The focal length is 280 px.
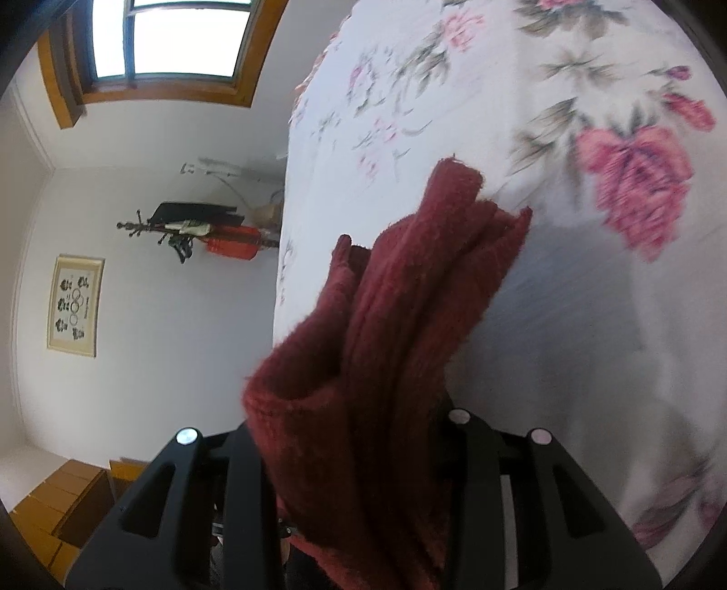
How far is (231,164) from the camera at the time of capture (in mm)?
2456

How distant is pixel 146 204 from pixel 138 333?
123.6 cm

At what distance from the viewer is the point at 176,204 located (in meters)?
1.76

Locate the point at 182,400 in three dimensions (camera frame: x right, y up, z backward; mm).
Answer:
(-1623, -898, -2008)

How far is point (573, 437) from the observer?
125mm

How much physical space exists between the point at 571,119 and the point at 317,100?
3.231ft

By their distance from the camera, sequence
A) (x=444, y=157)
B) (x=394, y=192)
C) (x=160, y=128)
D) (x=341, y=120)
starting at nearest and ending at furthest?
(x=444, y=157), (x=394, y=192), (x=341, y=120), (x=160, y=128)

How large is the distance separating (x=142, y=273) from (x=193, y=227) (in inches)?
27.04

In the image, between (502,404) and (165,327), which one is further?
(165,327)

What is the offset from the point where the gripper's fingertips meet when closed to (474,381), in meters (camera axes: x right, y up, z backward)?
(0.089, -0.031, -0.083)

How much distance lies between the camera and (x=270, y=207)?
2567mm

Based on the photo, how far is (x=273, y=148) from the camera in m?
2.27

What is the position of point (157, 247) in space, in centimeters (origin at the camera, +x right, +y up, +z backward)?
(-185.3, 47.0, -198.7)

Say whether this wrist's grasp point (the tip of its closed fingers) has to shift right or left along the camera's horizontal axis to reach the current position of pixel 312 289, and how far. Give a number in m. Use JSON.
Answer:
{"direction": "left", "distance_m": 0.121}

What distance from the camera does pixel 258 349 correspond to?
247.7 centimetres

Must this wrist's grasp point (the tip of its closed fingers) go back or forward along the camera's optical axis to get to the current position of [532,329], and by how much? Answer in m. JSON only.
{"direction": "forward", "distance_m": 0.040}

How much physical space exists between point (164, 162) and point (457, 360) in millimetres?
3203

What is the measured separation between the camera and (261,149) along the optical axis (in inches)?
90.21

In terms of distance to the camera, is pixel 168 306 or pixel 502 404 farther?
pixel 168 306

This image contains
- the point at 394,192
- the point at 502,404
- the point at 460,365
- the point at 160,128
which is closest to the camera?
the point at 502,404

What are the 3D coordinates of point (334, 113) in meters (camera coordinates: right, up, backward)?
(-0.089, 0.547, -0.691)

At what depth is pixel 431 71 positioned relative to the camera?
30.3 centimetres

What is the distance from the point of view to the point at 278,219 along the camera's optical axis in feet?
8.43

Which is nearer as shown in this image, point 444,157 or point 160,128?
point 444,157

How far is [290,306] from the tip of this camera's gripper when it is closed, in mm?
716

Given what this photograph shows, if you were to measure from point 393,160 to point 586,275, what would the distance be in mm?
348

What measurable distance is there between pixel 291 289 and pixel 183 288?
6.248 ft
